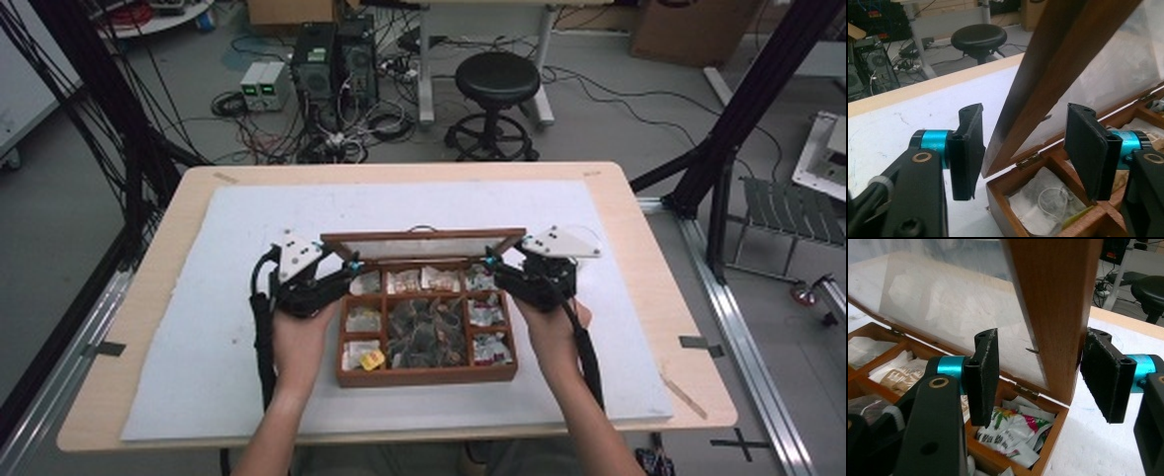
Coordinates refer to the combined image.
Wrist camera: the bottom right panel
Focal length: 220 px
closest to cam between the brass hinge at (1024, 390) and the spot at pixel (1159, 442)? The spot at pixel (1159, 442).
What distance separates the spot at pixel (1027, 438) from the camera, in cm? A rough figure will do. About 17 cm from the camera.
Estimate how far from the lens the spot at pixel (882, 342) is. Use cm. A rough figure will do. It's about 26 cm away.
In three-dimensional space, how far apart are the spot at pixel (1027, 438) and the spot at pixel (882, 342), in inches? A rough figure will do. Approximately 8 in.
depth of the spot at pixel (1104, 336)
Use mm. Roughly 97 mm from the viewpoint.
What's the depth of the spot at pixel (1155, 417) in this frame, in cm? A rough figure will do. Roughly 6 cm.
